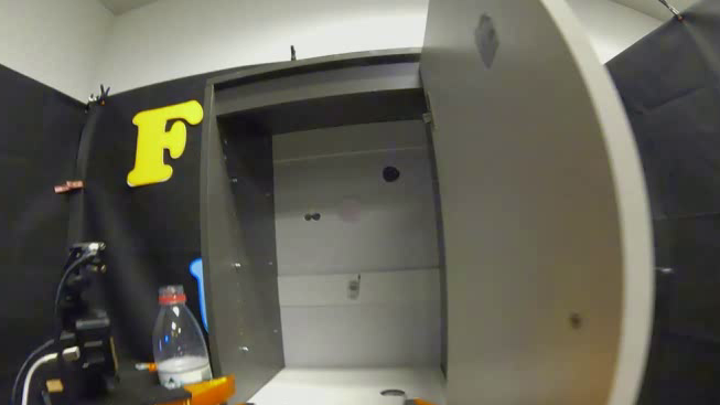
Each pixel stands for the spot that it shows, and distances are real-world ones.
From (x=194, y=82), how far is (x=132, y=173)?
0.410 meters

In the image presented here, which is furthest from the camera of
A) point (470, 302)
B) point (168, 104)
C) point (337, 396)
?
point (168, 104)

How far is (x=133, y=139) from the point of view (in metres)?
1.006

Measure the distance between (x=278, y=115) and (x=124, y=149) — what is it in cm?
74.5

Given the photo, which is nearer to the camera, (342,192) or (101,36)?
(342,192)

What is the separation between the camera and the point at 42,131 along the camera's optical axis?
811mm

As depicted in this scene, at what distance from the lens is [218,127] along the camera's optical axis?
0.540 metres

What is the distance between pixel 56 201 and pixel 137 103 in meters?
0.483

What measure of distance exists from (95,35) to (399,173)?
1.528m

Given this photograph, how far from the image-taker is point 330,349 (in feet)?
2.332

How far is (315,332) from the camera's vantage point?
2.364 feet

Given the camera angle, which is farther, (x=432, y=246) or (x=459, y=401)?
(x=432, y=246)

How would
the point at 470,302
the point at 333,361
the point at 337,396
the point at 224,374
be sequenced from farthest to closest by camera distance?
the point at 333,361
the point at 337,396
the point at 224,374
the point at 470,302

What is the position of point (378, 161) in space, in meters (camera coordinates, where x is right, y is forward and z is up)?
(0.043, 0.793, 0.105)

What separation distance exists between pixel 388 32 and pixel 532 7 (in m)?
1.153

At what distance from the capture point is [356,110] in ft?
2.158

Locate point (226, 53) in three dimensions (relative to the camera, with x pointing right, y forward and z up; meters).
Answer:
(-0.467, 1.136, 0.639)

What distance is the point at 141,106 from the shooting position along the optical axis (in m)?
1.042

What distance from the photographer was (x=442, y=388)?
0.546 metres

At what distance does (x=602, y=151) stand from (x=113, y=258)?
1.190 metres

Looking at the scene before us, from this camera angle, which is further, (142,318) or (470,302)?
(142,318)

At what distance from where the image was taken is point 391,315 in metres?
0.716

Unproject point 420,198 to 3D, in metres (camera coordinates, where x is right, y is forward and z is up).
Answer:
(0.133, 0.767, 0.013)
